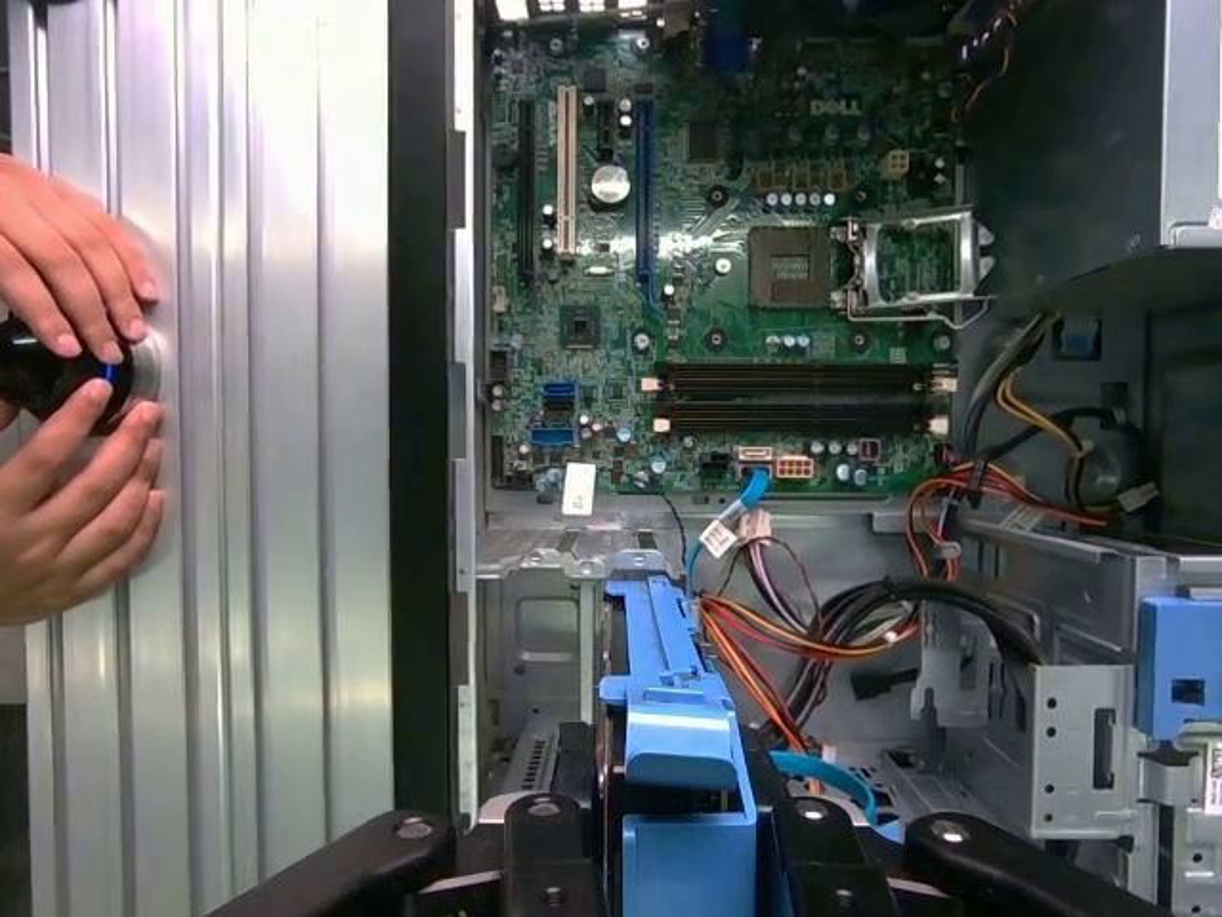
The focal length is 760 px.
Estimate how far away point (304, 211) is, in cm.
41.5
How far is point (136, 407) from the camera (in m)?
0.404
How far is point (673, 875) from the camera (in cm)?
11.1
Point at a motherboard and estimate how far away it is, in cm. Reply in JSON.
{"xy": [676, 352], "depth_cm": 39.5}
